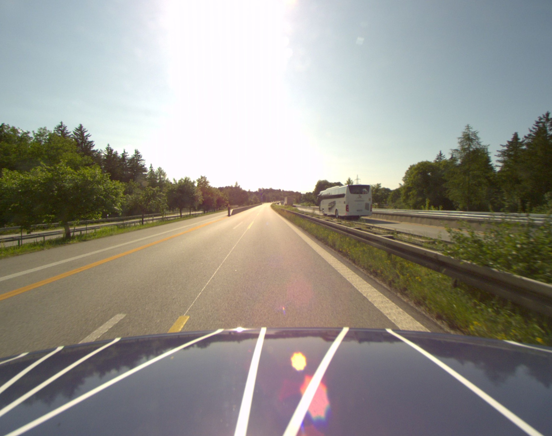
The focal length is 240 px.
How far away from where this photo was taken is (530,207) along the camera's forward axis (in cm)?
5740

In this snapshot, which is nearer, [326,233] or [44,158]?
[326,233]

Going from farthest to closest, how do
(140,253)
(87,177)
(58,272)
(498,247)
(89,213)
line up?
1. (89,213)
2. (87,177)
3. (498,247)
4. (140,253)
5. (58,272)

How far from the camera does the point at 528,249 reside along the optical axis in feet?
32.7

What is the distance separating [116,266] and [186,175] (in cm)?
2983

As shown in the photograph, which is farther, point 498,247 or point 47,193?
point 47,193

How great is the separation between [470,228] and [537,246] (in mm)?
4249

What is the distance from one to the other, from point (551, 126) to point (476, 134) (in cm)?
4955

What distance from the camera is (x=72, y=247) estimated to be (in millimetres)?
10029

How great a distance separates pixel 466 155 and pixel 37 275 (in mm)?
32603

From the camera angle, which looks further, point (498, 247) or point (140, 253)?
point (498, 247)

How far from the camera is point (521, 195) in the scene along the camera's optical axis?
58.1 m

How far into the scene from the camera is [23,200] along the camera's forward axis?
1161cm

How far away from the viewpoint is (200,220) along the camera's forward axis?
24.0 m

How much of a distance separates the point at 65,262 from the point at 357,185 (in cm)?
2010

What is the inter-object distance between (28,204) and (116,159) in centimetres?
6203

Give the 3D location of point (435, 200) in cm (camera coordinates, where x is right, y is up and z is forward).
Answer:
(4389, 504, 6967)

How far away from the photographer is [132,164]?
6927 cm

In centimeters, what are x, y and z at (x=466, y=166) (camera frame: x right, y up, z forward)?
(1920, 526, 2548)

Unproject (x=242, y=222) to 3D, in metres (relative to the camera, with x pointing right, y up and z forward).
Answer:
(-3.05, -0.38, 21.13)

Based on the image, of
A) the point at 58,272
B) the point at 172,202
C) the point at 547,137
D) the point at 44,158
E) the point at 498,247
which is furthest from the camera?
the point at 547,137

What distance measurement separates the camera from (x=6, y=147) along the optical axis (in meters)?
35.1

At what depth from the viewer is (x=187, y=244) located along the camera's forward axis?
10.3 m
